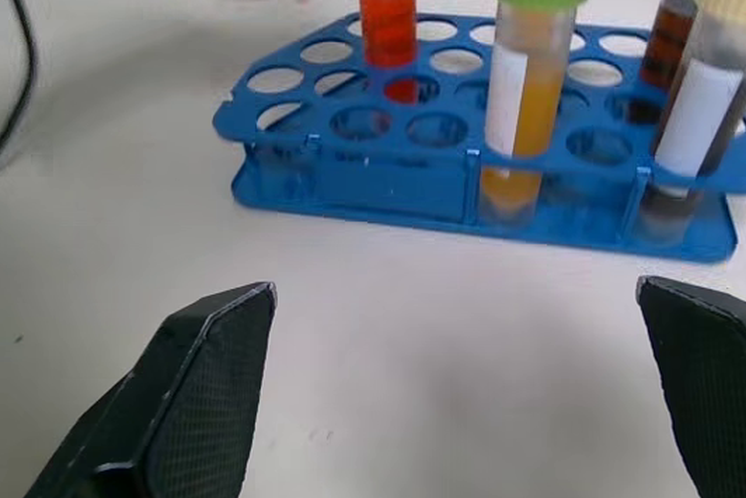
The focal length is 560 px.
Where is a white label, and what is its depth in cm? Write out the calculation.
Pixel: (710, 87)
Edge pixels: (676, 172), (717, 68)
Span in pixels = sqrt((717 - 676)^2 + (172 - 68)^2) = 112 px
Real span ≈ 4.2 cm
Depth = focal length * real span / span in pixels = 560 * 4.2 / 112 = 21.0 cm
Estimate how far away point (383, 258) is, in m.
0.253
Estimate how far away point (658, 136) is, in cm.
22.2
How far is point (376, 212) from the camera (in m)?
0.260
